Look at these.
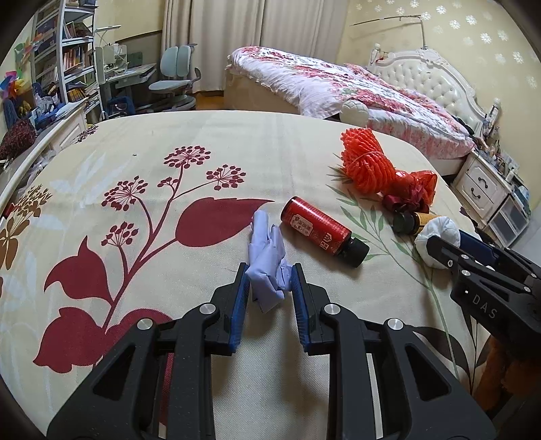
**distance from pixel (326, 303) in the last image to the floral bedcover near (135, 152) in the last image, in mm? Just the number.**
280

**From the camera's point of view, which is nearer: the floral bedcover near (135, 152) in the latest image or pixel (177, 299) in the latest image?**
pixel (177, 299) in the latest image

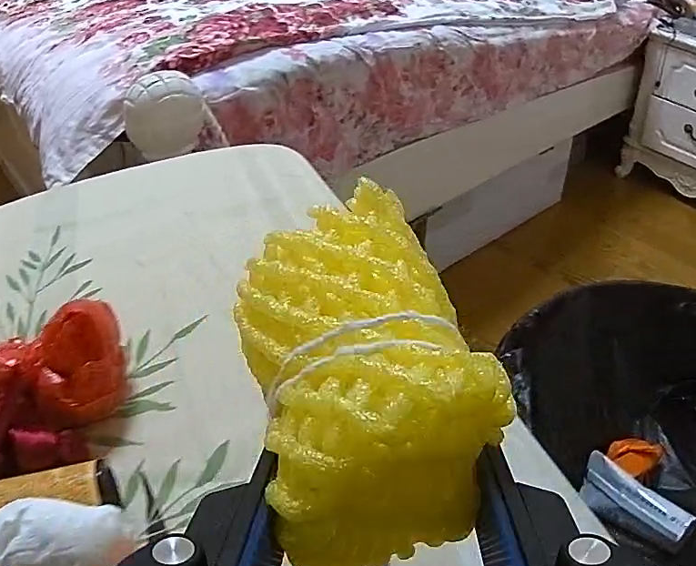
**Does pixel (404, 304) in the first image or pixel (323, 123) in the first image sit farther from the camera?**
pixel (323, 123) in the first image

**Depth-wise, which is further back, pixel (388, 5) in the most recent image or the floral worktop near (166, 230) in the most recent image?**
pixel (388, 5) in the most recent image

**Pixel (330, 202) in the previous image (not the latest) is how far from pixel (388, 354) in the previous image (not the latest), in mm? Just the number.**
158

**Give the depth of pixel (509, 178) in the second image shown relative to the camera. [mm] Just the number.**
1350

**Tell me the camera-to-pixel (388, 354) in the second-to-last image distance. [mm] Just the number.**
51

